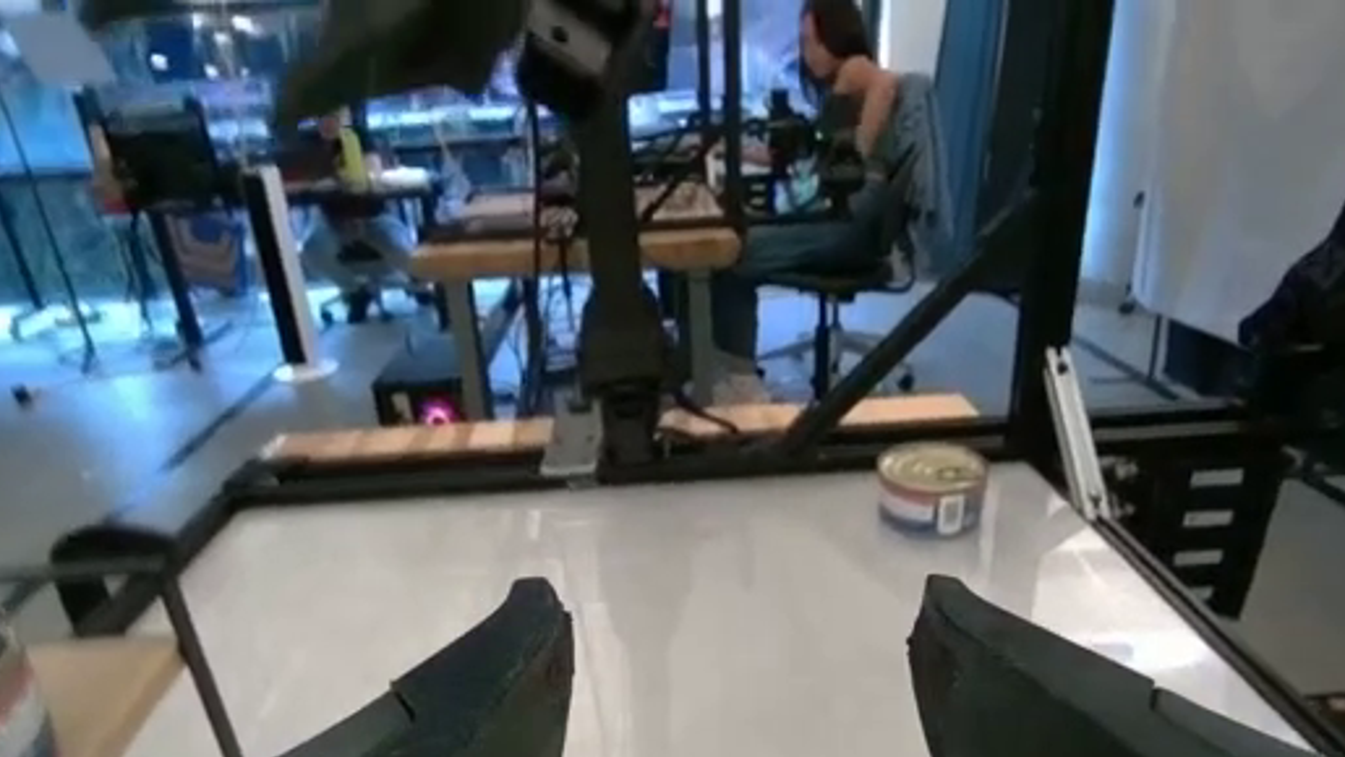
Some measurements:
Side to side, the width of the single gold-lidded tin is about 7.6 cm.
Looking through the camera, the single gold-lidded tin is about 64.0 cm away.
